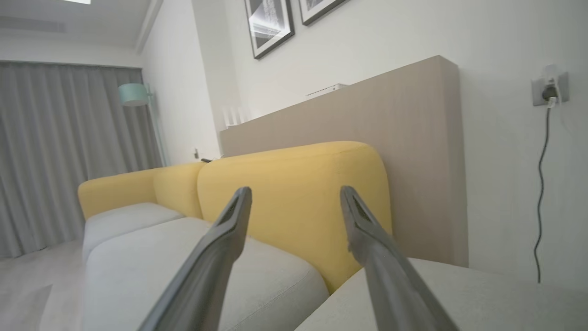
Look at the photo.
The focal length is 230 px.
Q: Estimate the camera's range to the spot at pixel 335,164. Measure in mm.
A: From the viewpoint of this photo, the spot at pixel 335,164 is 654 mm away.
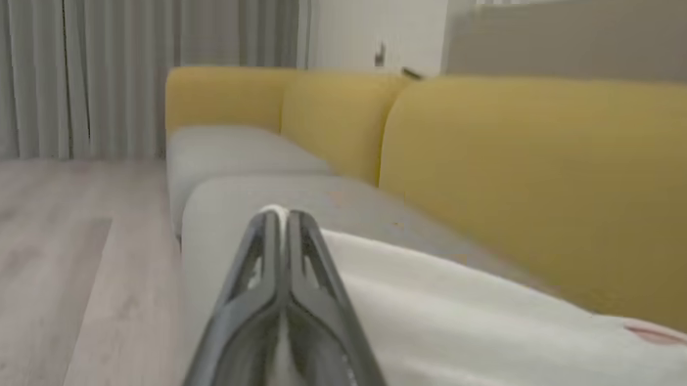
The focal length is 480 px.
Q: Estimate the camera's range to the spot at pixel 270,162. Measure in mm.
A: From the viewpoint of this photo, the spot at pixel 270,162 is 1592 mm away.
